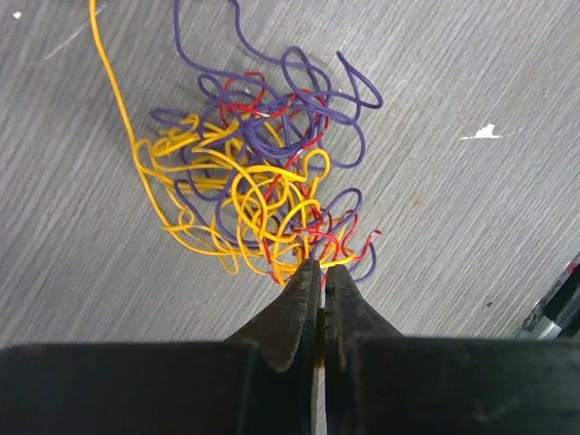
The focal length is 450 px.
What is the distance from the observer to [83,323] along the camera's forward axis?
0.820ft

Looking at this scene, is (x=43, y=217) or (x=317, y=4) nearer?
(x=317, y=4)

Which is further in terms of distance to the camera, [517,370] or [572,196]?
[572,196]

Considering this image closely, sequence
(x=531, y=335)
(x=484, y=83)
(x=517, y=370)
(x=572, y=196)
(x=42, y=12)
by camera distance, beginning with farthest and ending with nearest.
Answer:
(x=531, y=335)
(x=572, y=196)
(x=484, y=83)
(x=42, y=12)
(x=517, y=370)

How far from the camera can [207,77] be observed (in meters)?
0.212

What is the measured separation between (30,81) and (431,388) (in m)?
0.232

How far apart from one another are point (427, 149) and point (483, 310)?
0.362 feet

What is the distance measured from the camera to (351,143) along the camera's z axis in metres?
0.228

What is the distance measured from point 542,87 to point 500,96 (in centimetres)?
2.4

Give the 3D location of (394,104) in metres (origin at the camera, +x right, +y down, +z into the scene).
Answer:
(0.054, -0.058, 0.224)

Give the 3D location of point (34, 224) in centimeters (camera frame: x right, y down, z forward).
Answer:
(-12.6, 0.4, 23.1)

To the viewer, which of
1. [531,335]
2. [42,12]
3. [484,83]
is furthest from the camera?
[531,335]

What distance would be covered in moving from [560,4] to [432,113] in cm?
8.4

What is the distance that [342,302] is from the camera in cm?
10.3

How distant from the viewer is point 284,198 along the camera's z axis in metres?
0.209

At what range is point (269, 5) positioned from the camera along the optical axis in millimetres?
206

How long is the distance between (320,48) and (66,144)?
0.129m

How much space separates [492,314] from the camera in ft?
0.878

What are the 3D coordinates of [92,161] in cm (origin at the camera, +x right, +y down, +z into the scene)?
(-9.5, -2.7, 22.3)

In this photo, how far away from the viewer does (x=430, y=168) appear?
23.6 cm

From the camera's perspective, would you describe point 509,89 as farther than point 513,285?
No

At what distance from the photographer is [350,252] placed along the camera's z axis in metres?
0.246

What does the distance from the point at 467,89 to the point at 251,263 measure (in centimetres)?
14.7
